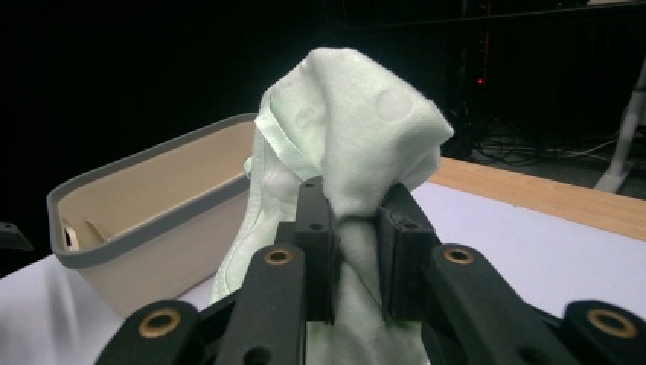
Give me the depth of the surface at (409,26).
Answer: 113.0 centimeters.
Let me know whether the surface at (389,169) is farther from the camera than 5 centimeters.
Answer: Yes.
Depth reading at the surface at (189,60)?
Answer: 102.5 centimeters.
